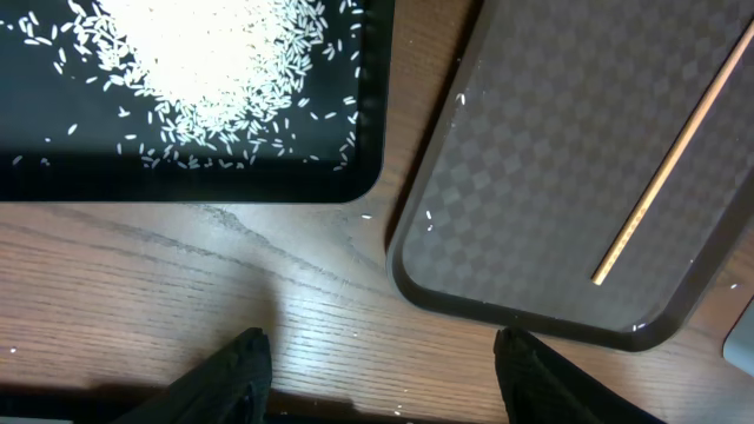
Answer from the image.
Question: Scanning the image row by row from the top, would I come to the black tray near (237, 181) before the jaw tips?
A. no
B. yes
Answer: B

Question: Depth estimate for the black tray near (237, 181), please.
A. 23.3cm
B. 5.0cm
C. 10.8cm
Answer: A

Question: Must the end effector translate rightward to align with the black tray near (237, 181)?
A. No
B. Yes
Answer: A

